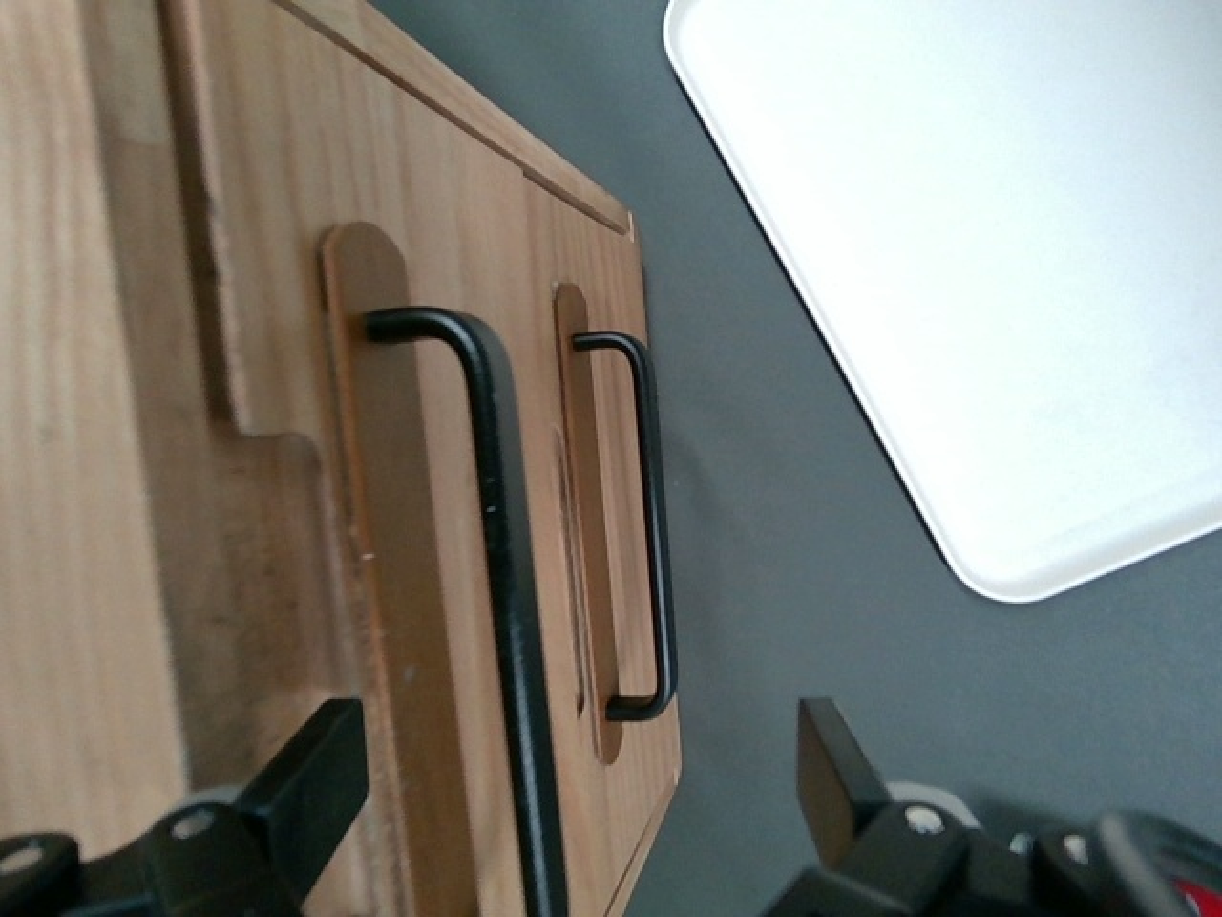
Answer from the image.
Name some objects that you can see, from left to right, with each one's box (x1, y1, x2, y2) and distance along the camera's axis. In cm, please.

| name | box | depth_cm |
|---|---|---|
| wooden cabinet | [0, 0, 680, 917] | 14.0 |
| white plastic tray | [664, 0, 1222, 602] | 37.6 |

